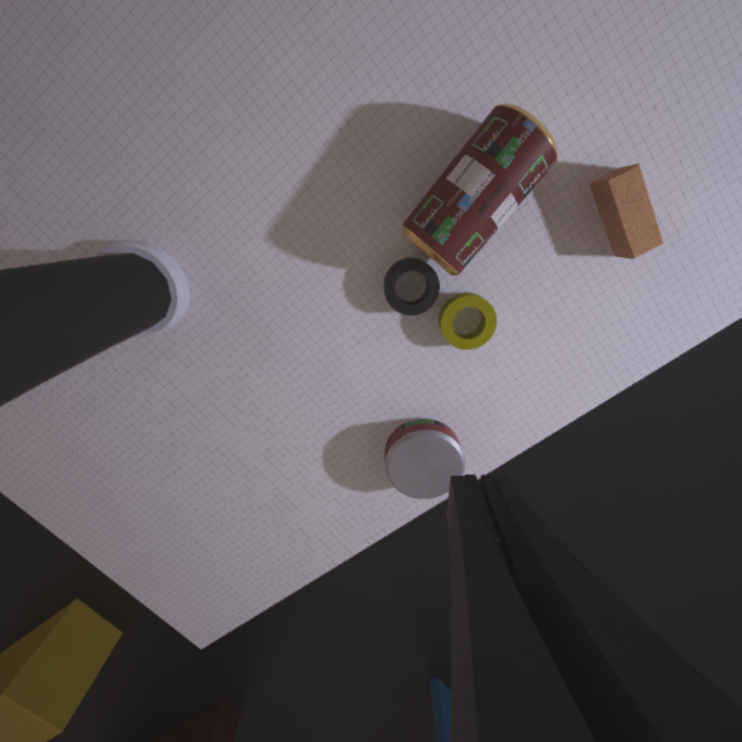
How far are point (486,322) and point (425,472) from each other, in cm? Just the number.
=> 17
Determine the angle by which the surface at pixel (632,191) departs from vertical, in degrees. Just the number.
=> 90
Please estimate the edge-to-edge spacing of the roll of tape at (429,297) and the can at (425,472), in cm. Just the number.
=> 12
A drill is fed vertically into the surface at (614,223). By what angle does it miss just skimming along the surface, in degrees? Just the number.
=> 1
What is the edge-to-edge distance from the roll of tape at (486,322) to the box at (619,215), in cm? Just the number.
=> 12
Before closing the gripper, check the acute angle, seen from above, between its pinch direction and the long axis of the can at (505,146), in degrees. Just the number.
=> 52
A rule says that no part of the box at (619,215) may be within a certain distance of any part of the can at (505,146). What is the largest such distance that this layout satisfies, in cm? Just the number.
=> 5
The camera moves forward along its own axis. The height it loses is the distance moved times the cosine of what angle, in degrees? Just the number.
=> 20
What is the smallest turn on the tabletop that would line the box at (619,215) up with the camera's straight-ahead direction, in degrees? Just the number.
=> 31
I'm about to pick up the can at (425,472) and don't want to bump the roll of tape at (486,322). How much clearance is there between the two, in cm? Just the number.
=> 9
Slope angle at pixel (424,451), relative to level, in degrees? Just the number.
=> 0
